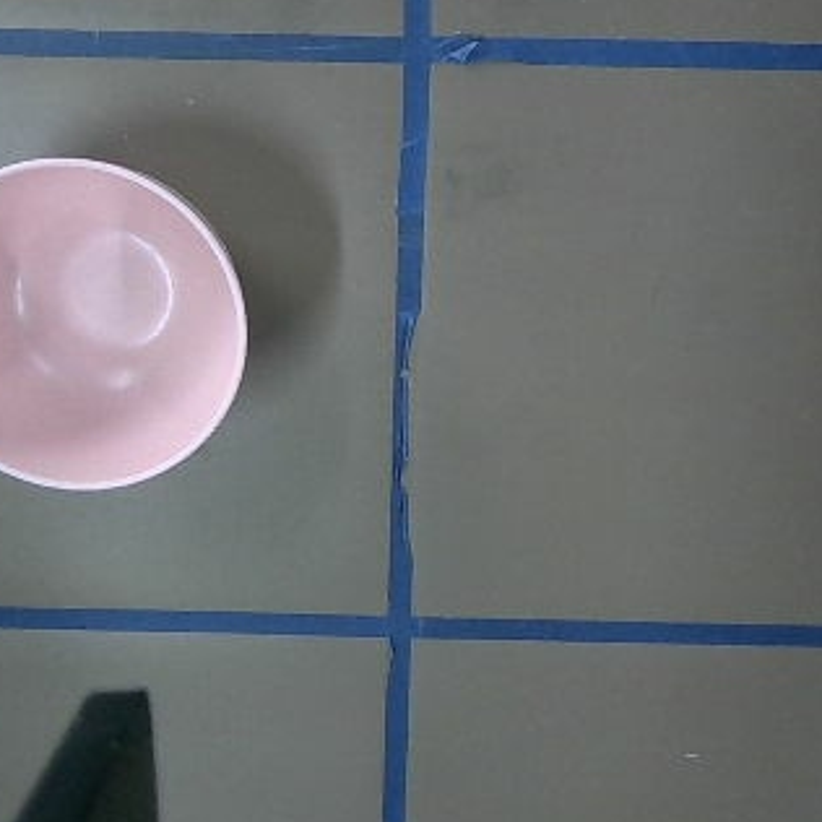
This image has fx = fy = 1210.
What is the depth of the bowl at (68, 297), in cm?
42.8
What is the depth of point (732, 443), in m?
0.479
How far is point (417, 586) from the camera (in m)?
0.496
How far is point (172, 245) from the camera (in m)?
0.452
